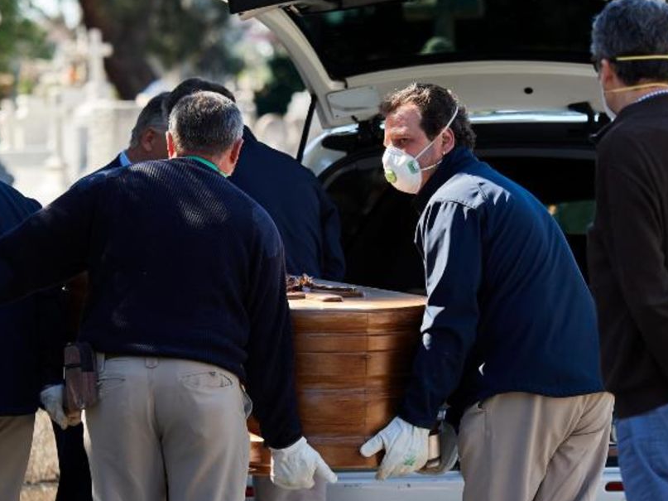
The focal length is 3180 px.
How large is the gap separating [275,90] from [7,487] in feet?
141

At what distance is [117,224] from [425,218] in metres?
0.98

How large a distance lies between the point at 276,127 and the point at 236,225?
133 feet

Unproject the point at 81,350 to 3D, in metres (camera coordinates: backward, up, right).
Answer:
(-8.21, -0.26, -0.65)

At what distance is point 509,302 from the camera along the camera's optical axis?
28.2 ft

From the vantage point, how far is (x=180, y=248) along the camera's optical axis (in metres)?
8.15

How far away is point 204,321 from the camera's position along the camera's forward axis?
321 inches

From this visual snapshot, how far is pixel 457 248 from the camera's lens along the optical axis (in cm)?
846

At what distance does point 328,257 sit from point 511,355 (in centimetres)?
261

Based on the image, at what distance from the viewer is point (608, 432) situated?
30.0 ft

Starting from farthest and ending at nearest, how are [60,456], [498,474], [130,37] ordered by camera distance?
[130,37] → [60,456] → [498,474]

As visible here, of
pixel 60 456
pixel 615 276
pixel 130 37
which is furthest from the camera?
pixel 130 37

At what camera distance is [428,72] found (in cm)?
1314

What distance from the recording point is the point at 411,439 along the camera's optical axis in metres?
8.42

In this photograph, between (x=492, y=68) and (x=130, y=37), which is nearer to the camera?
(x=492, y=68)

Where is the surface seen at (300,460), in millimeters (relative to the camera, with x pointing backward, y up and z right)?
(-8320, -550, -89)

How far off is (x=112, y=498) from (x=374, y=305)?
876 mm

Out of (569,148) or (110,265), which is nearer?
(110,265)

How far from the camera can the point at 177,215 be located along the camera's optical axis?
26.9ft

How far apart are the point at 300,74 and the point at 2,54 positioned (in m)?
64.1

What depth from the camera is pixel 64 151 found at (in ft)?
190

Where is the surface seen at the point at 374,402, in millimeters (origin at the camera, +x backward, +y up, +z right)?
(-8532, -409, 109)

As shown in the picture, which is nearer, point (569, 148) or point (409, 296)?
point (409, 296)
